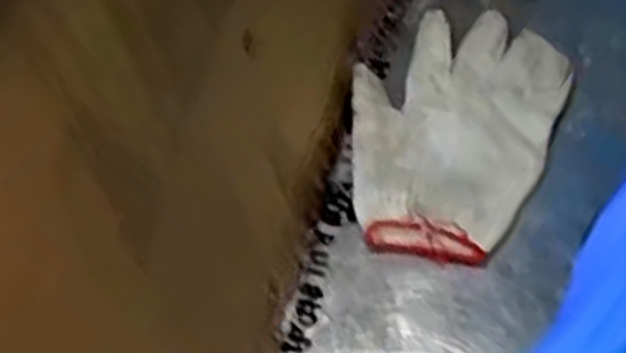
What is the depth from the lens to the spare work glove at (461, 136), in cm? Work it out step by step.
Edges: (440, 8), (440, 261)
Actual size across the view ≈ 16.2 cm
Apparent size = 261 − 8 = 253 px
Focal length ≈ 1020 px
Distance = focal length × actual size ÷ apparent size = 1020 × 16.2 ÷ 253 = 65.3 cm
